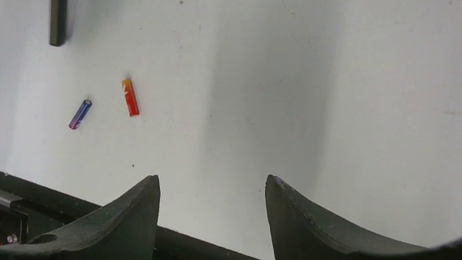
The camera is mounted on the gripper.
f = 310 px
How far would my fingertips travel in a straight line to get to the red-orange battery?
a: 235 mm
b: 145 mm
a
